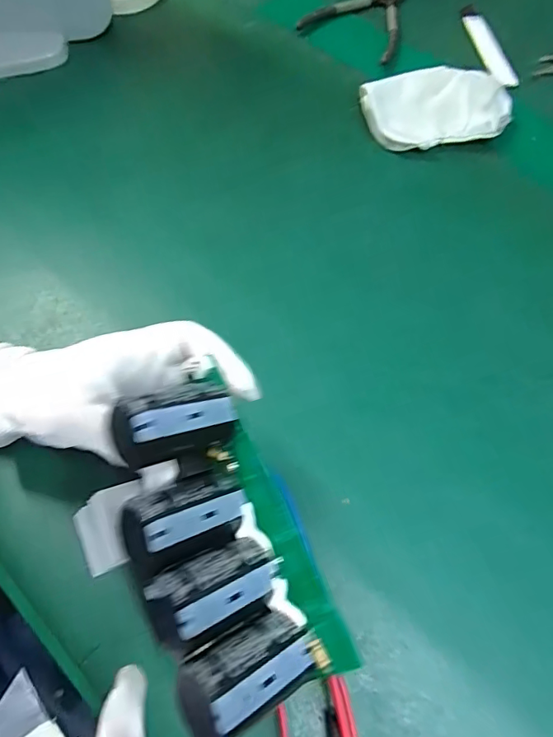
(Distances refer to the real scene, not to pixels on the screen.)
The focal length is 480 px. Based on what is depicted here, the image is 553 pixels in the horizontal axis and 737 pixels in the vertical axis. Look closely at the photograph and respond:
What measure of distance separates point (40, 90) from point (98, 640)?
1.615 ft

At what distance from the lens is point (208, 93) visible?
1.588 ft

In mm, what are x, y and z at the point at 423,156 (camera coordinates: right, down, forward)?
(135, -195, 442)

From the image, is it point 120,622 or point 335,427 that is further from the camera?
point 335,427

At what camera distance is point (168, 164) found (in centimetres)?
44.6

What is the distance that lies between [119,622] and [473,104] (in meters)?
0.499

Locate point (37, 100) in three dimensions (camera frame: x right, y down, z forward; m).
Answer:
(-0.235, -0.263, 0.466)

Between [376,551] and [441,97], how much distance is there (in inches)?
15.91

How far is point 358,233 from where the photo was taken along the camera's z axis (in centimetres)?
42.0

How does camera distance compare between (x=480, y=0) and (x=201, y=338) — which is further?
(x=480, y=0)

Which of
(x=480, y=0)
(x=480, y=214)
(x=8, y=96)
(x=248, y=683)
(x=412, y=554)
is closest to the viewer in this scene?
(x=248, y=683)

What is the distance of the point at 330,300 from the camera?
396 mm

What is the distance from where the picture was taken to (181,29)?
0.524 metres

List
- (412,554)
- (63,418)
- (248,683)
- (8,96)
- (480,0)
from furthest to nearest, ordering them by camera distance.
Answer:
(480,0), (8,96), (412,554), (63,418), (248,683)

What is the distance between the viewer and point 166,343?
0.258 metres

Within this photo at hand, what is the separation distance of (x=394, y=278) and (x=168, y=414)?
248 millimetres

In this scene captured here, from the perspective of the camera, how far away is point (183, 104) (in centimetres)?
47.5

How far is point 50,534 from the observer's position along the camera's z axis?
0.305 meters

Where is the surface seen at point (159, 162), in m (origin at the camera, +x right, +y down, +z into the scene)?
(-0.109, -0.193, 0.446)

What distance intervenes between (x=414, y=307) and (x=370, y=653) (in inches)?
9.49

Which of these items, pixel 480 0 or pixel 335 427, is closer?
pixel 335 427

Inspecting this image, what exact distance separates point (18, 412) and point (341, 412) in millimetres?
208

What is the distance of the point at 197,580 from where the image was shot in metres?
0.211
